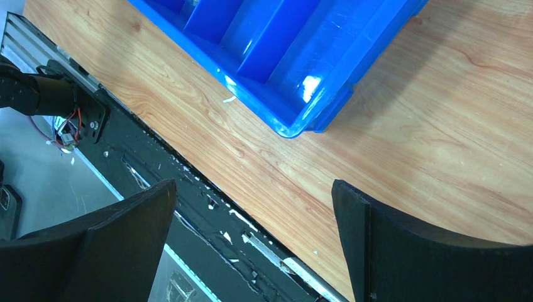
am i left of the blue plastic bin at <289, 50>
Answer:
Yep.
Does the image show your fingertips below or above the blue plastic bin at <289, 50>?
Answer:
Below.
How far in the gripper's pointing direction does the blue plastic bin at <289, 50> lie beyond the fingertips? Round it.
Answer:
Approximately 19 centimeters.
